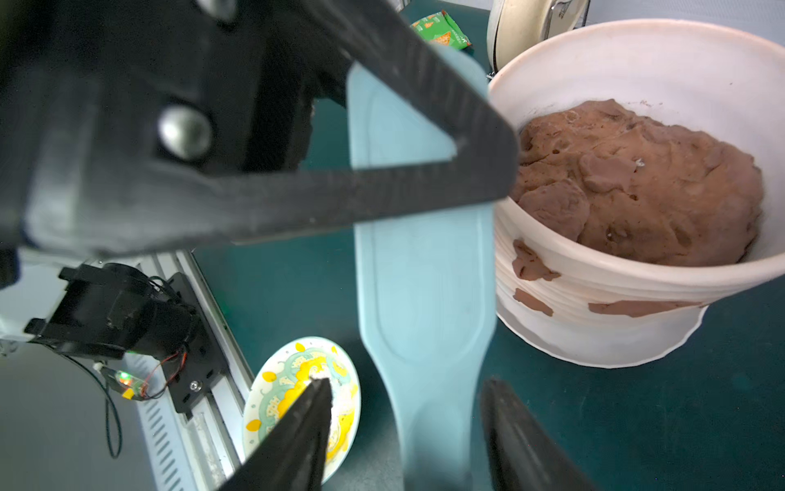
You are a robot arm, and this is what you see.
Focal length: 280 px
range to the yellow-patterned dish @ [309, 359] from gripper tips (cm): 23.8
